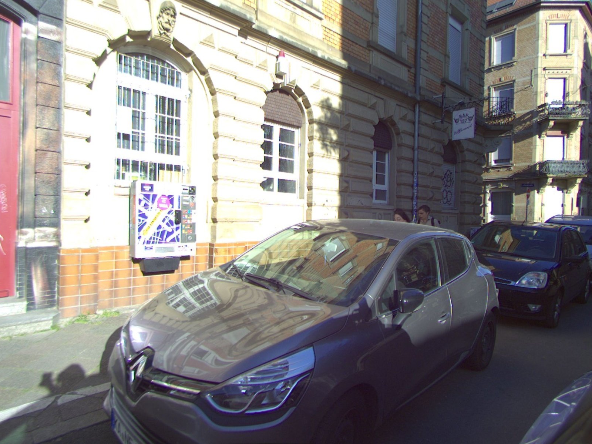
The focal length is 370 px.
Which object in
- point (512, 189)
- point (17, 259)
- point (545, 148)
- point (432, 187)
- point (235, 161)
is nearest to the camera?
point (17, 259)

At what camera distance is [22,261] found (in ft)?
13.9

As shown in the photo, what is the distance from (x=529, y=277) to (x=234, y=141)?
4936mm

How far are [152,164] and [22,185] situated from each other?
177 centimetres

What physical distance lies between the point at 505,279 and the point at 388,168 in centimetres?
529

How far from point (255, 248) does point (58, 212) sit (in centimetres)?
294

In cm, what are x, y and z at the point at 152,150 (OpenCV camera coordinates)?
(-223, -108, 558)

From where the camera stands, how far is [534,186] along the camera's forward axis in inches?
962

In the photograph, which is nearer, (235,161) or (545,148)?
(235,161)

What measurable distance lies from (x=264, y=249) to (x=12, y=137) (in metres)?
3.63

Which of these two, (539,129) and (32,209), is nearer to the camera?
(32,209)

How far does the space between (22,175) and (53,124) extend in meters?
0.71

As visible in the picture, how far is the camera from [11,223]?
4.35 m

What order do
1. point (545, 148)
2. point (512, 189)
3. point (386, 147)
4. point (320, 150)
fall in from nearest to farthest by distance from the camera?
point (320, 150) → point (386, 147) → point (545, 148) → point (512, 189)

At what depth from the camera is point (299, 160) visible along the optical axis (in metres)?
7.83

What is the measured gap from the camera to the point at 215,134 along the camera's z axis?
6010mm

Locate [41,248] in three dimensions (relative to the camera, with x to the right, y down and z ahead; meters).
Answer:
(-3.07, 0.31, 4.24)

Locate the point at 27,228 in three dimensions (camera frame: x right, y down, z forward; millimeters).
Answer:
(-3329, 76, 4339)

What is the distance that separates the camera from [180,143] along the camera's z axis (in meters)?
5.81

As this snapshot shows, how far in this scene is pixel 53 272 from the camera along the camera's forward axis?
4354mm

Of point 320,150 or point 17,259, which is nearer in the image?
point 17,259

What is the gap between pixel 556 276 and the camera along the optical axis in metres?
5.52

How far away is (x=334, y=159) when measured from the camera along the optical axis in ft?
26.7
